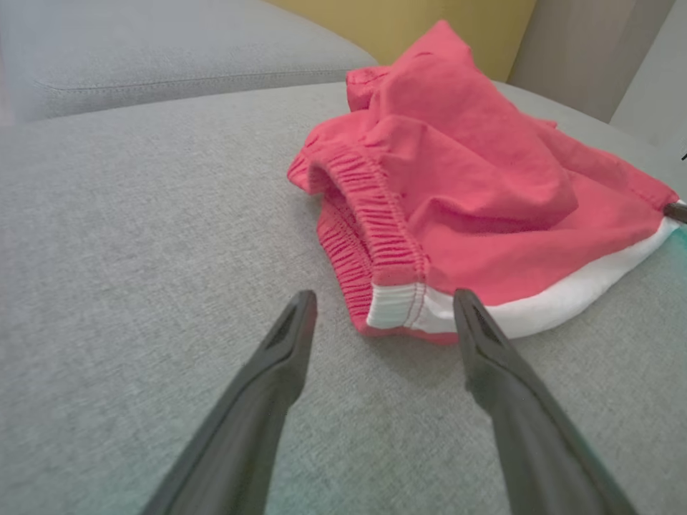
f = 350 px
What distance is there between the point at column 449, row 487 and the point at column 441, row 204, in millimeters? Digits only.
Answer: 106
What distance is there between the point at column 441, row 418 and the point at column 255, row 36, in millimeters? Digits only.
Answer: 630
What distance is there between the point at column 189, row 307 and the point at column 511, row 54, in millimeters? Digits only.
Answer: 878
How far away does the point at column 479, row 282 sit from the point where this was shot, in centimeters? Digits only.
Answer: 13.9
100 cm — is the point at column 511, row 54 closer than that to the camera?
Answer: Yep
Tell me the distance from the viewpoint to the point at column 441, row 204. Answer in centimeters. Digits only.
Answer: 14.8
